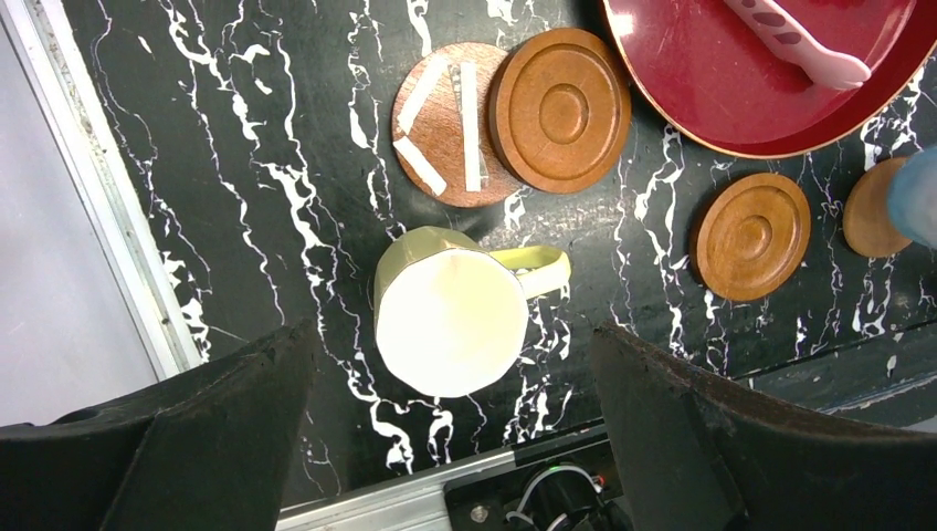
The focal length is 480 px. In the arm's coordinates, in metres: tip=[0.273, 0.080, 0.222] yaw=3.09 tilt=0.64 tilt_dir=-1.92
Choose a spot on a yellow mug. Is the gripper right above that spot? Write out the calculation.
Yellow mug: pixel (450, 292)
Going straight down, the gripper lands at: (411, 250)
Error right in the picture: about 0.019 m
Error up in the picture: about -0.021 m
Picture right, in the arm's axes = (cos(yaw), sin(yaw)) = (cos(3.09), sin(3.09)) = (-0.999, 0.052)
Picture up, in the arm's axes = (-sin(yaw), cos(yaw)) = (-0.052, -0.999)
Move = error right * picture right + error up * picture up = 0.019 * (-0.999, 0.052) + (-0.021) * (-0.052, -0.999) = (-0.018, 0.022) m
Target = tip + move = (0.273, 0.080) + (-0.018, 0.022) = (0.255, 0.102) m
Length of the move = sqrt((-0.018)^2 + 0.022^2) = 0.028 m
Lined up (within 0.02 m)? 0.028 >= 0.02, so no
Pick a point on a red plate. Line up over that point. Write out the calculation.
Red plate: pixel (736, 96)
Going straight down, the gripper lands at: (411, 250)
Error right in the picture: about 0.266 m
Error up in the picture: about 0.088 m
Picture right, in the arm's axes = (cos(yaw), sin(yaw)) = (cos(3.09), sin(3.09)) = (-0.999, 0.052)
Picture up, in the arm's axes = (-sin(yaw), cos(yaw)) = (-0.052, -0.999)
Move = error right * picture right + error up * picture up = 0.266 * (-0.999, 0.052) + 0.088 * (-0.052, -0.999) = (-0.270, -0.074) m
Target = tip + move = (0.273, 0.080) + (-0.270, -0.074) = (0.003, 0.006) m
Length of the move = sqrt((-0.270)^2 + (-0.074)^2) = 0.280 m
Lined up before moving (within 0.02 m)? 0.280 >= 0.02, so no
